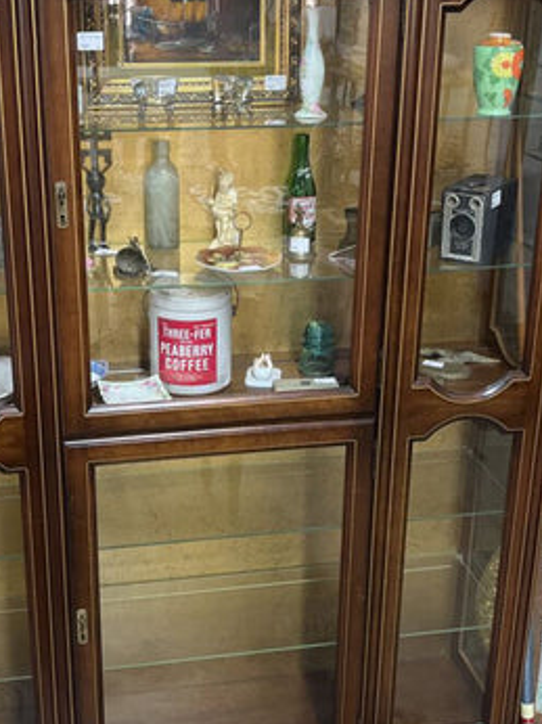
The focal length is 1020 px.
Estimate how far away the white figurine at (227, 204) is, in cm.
195.5
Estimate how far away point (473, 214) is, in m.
1.902
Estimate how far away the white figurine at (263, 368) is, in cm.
194.7
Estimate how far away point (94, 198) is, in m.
1.808
